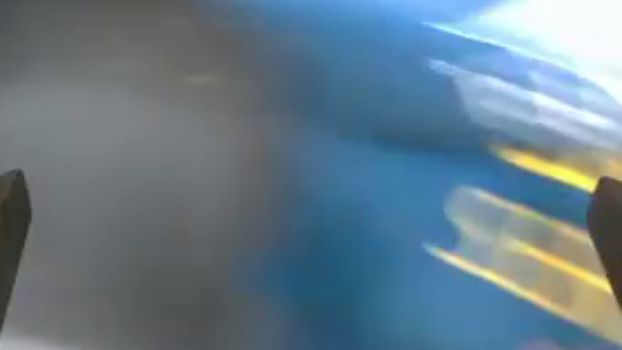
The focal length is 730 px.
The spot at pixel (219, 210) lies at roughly 340 mm from the camera.
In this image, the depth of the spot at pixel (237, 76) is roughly 365 mm.
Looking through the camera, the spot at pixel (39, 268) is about 343 mm away.
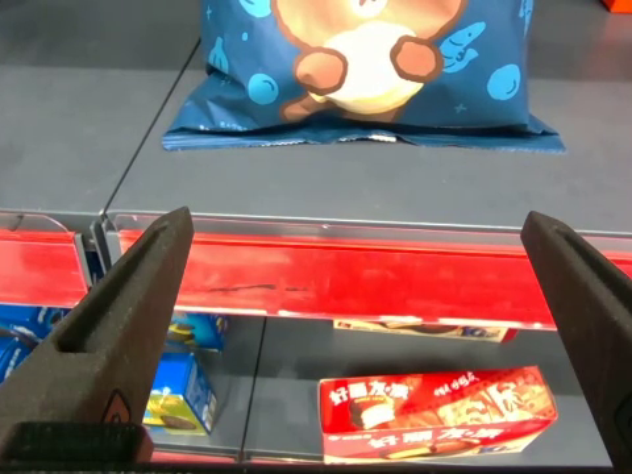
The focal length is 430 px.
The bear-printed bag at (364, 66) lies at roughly 199 mm from the camera.
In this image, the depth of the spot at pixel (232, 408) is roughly 514 mm.
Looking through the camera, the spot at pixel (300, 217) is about 200 mm away.
